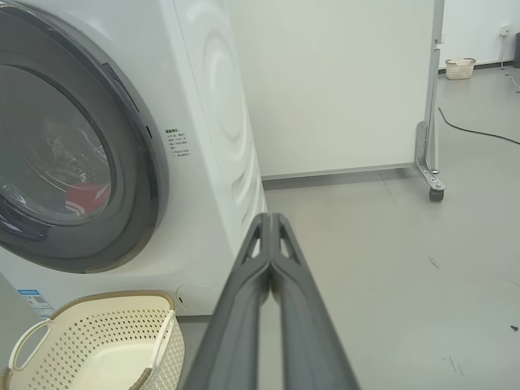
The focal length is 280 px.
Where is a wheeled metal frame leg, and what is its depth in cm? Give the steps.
Location: (437, 185)
Endpoints: (416, 128), (436, 201)
Span in pixels = √((436 − 416)² + (201 − 128)²) = 76 px
Actual span ≈ 26.1 cm
Depth = focal length × actual span ÷ span in pixels = 280 × 26.1 ÷ 76 = 96.2 cm
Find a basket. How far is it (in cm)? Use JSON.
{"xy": [108, 354], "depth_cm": 64.6}
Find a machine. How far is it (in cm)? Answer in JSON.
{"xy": [131, 135], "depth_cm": 38.6}
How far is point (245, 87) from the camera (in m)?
0.929
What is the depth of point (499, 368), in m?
0.484
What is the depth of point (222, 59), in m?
0.582
